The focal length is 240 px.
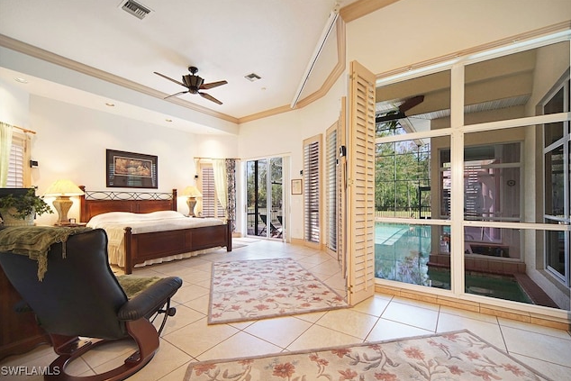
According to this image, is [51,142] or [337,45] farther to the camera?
[51,142]

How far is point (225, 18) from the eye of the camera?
10.2ft

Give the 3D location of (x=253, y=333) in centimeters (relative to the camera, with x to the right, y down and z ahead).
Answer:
(-27, 122, 209)

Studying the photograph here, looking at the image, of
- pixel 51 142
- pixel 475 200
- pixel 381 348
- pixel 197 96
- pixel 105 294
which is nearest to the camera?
pixel 105 294

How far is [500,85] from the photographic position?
249 centimetres

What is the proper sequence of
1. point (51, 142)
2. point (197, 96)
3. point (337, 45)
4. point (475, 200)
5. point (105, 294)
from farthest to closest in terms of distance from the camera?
1. point (197, 96)
2. point (51, 142)
3. point (337, 45)
4. point (475, 200)
5. point (105, 294)

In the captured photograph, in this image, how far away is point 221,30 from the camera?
10.9 ft

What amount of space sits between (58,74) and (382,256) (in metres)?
5.65

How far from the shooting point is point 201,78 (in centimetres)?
427

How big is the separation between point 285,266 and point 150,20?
3988 mm

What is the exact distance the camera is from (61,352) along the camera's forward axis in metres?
1.74

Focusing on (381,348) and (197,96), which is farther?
(197,96)

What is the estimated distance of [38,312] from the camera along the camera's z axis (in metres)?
1.54

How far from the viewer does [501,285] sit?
8.52ft

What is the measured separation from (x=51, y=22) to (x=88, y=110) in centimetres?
217

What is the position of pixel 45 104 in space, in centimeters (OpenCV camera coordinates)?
(-437, -158, 448)

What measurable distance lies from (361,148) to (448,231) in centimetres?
130

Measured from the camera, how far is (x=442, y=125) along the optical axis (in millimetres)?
2696

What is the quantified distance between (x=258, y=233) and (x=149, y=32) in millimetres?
5306

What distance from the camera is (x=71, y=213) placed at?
15.8ft

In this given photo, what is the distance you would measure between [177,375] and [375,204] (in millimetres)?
2465

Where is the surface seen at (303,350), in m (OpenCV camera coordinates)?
(0.13, 1.20, 1.83)

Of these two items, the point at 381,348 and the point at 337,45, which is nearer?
the point at 381,348
